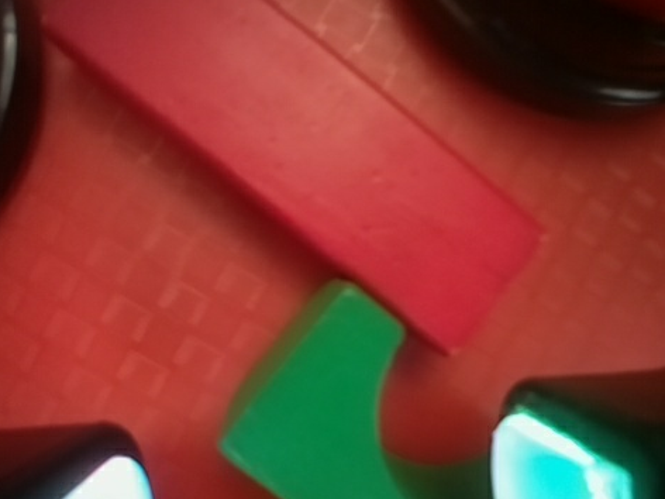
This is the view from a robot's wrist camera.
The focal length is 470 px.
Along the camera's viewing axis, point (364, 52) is 96 millimetres out.
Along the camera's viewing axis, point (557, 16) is 79 millimetres out.
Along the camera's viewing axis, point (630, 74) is 88 millimetres out.
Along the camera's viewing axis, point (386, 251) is 76 millimetres out.
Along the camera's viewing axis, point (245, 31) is 78 millimetres out.
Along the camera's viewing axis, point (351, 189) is 77 millimetres out.
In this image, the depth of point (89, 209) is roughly 88 millimetres.
